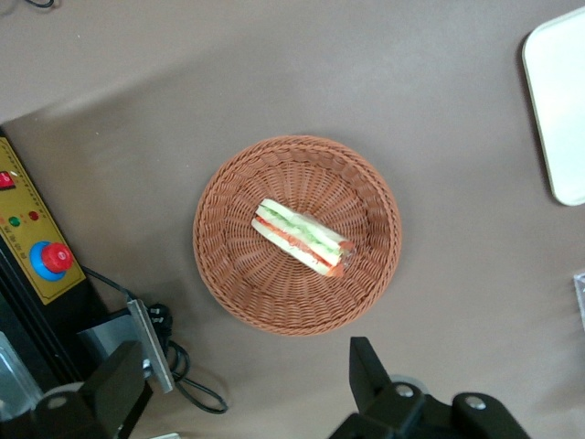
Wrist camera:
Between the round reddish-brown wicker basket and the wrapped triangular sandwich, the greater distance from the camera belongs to the round reddish-brown wicker basket.
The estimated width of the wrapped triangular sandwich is 0.06 meters.
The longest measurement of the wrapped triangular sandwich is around 0.15 meters.
